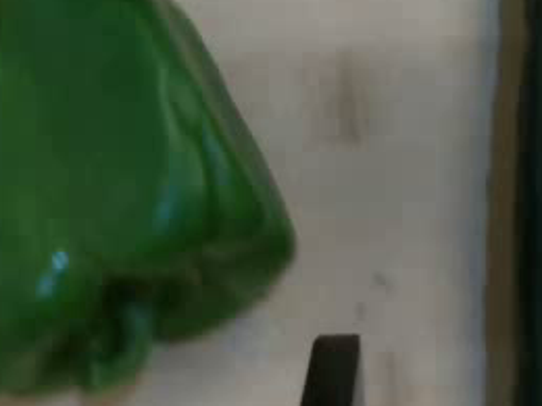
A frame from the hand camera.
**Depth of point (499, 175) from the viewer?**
0.281m or so.

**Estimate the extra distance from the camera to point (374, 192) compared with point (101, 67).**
0.053m more distance.

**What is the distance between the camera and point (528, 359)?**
The camera is 0.243m from point (528, 359).

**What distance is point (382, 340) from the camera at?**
That's 0.273m.

